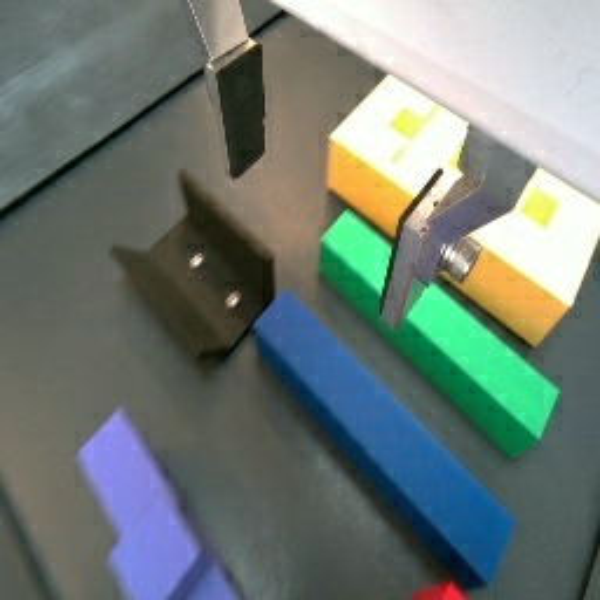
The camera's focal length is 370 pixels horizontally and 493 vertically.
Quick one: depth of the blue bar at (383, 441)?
24.7 cm

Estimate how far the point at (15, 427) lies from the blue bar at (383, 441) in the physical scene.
28.4 cm

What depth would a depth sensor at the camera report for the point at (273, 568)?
24.8 cm

